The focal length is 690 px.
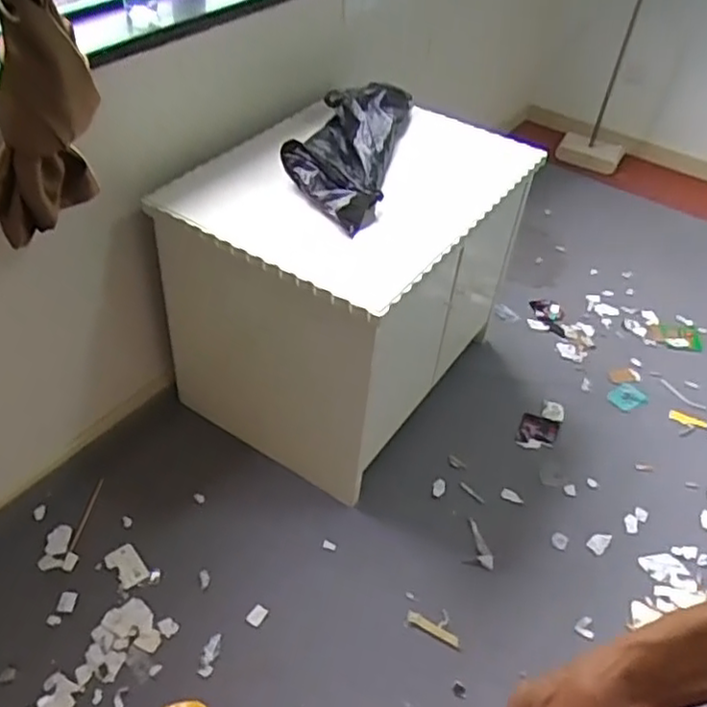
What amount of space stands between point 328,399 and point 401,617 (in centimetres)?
48.8

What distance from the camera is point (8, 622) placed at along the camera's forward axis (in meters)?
1.39

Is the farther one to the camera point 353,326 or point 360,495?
point 360,495

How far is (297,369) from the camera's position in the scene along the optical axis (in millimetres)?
1511

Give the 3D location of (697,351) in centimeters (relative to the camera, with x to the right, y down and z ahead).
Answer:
(109.8, -0.8, 219.6)

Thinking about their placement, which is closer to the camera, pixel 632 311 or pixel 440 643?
pixel 440 643

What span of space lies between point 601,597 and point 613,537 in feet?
0.54

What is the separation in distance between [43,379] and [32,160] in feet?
2.06

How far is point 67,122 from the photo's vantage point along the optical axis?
3.618 feet

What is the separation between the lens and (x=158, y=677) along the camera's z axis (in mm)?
1342

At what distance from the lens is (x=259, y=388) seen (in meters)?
1.64

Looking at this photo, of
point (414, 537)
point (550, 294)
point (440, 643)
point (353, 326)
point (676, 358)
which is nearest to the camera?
point (353, 326)

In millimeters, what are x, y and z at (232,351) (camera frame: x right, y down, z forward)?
(-281, -6, 1604)

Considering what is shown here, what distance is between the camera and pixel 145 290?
1620mm

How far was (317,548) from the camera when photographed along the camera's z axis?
1561 mm

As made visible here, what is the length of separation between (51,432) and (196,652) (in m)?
0.61

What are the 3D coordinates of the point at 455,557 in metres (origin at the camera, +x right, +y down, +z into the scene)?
(0.232, 0.463, 1.562)

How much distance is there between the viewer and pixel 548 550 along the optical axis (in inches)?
63.06

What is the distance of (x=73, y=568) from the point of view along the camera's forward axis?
1.48 metres

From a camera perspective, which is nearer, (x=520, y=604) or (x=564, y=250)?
(x=520, y=604)

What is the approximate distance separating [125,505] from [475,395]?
947 mm

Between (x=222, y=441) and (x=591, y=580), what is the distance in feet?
3.11

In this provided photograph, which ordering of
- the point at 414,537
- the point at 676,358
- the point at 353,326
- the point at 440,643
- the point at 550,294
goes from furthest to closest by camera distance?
the point at 550,294, the point at 676,358, the point at 414,537, the point at 440,643, the point at 353,326
